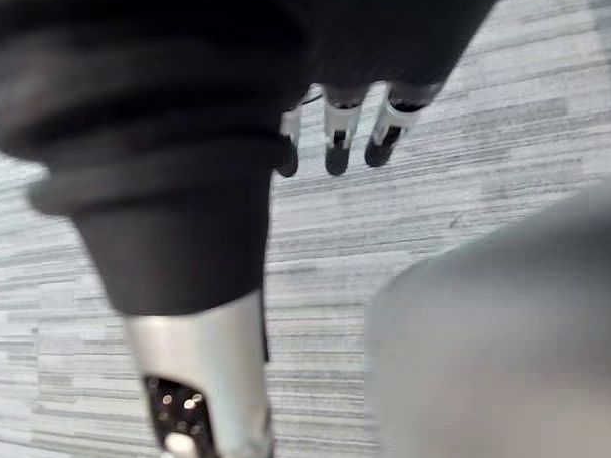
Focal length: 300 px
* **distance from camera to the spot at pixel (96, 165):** 4.7 cm.
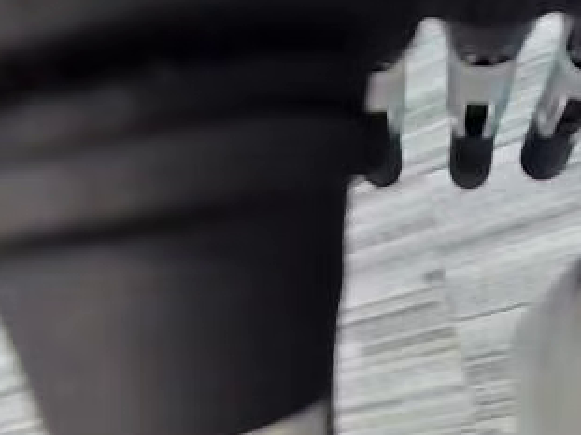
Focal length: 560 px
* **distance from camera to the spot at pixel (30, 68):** 5.4 cm.
